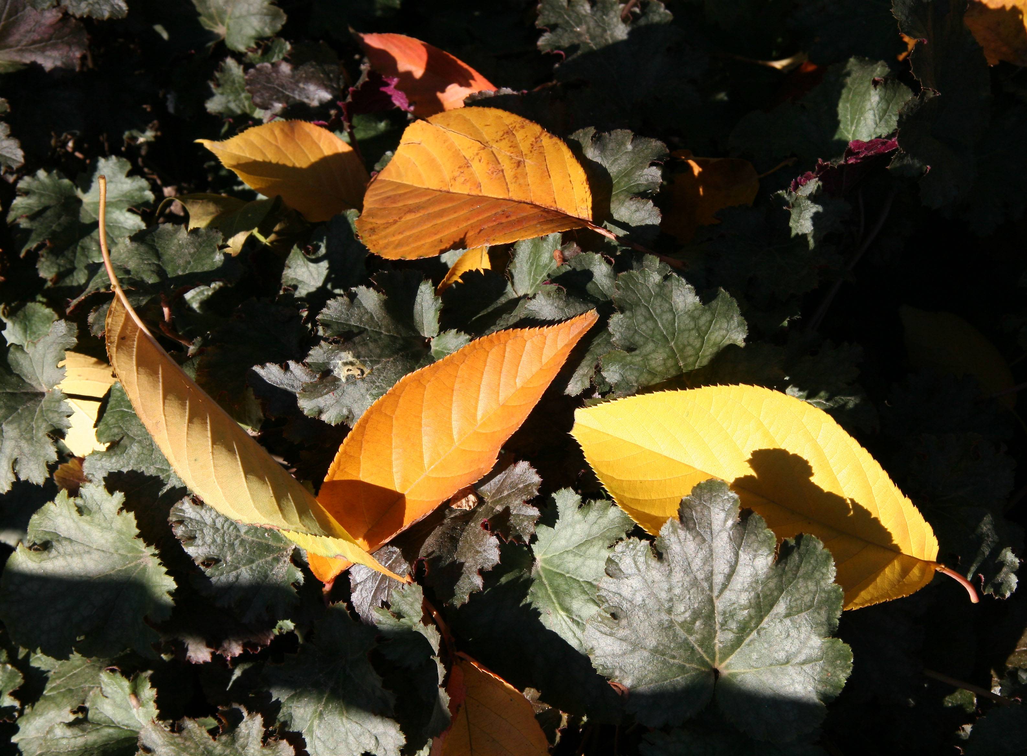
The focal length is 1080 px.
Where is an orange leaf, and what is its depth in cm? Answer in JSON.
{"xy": [441, 428], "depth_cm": 26.9}
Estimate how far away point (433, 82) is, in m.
0.362
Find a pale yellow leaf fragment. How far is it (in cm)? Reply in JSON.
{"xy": [765, 476], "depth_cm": 26.8}
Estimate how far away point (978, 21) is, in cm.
33.6
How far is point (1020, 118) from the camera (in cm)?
33.4
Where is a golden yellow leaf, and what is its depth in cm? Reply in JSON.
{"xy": [214, 439], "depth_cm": 25.9}
